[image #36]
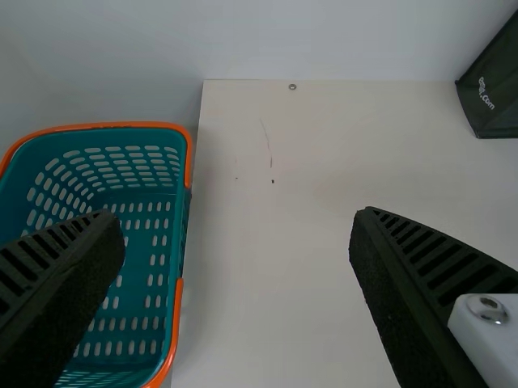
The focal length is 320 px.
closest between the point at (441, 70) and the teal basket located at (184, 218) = The teal basket located at (184, 218).
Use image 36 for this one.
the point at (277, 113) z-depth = 57.1 cm.
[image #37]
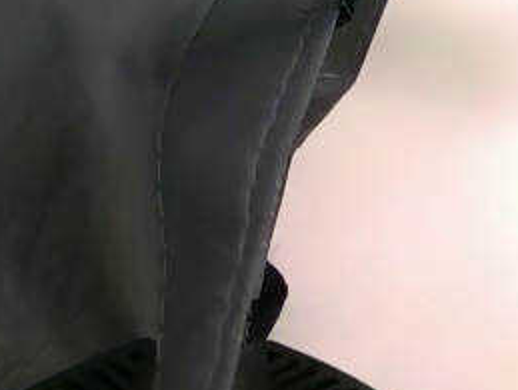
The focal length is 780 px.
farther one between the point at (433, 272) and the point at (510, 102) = The point at (510, 102).
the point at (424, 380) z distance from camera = 37.5 cm.
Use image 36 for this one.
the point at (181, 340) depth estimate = 40.1 cm.
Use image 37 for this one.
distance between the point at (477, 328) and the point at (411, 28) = 16.7 cm.
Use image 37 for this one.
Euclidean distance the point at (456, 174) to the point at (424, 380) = 11.5 cm.
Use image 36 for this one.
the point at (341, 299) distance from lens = 42.3 cm.
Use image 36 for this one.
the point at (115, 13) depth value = 50.3 cm.
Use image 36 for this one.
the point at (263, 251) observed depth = 45.4 cm.
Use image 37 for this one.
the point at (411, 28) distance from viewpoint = 44.1 cm.
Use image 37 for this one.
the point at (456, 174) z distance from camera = 42.4 cm.
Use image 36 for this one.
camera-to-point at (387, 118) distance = 56.5 cm.
